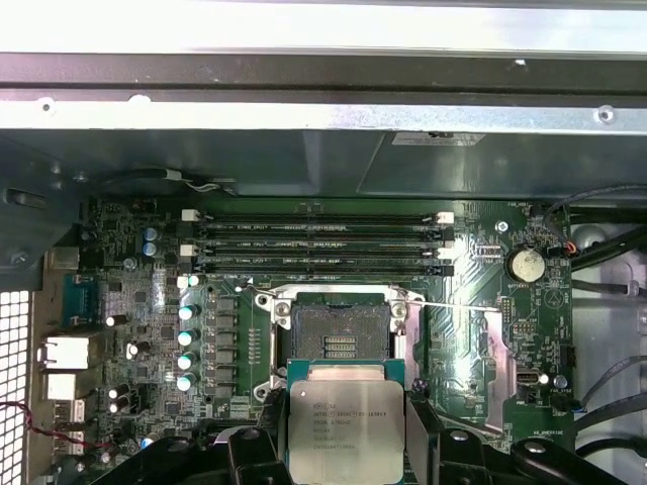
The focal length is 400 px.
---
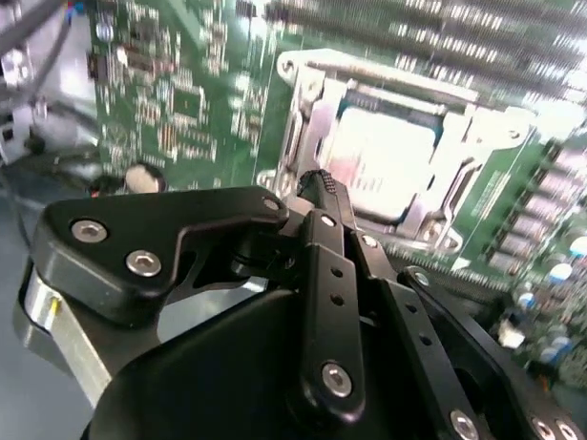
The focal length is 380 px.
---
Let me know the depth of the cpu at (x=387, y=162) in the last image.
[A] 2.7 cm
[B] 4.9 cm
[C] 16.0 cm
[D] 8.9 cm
C
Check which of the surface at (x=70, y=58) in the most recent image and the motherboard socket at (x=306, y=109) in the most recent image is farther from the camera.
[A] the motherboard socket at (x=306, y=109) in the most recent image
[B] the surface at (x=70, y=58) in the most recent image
B
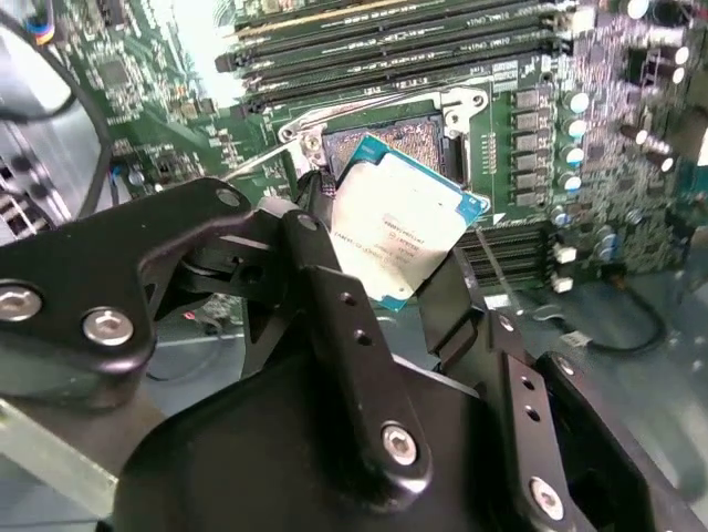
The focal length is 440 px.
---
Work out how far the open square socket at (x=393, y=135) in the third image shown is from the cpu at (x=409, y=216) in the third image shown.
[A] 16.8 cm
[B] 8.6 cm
B
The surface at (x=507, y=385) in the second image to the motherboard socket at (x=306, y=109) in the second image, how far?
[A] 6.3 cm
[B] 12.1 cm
B
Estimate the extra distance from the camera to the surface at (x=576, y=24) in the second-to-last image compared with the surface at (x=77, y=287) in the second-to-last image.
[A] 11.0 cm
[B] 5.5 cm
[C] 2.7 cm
B
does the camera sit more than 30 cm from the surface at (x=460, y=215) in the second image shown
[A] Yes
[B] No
B
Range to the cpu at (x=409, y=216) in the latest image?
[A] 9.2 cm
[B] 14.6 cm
B
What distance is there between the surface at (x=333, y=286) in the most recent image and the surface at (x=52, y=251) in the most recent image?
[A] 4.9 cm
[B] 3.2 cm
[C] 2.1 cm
A
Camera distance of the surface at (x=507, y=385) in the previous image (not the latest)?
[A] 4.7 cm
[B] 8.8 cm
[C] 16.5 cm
B
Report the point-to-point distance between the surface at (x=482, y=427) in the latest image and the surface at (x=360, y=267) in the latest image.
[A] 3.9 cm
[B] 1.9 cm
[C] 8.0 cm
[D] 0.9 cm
C
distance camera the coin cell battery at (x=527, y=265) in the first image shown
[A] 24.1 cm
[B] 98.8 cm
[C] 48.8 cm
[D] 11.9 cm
A
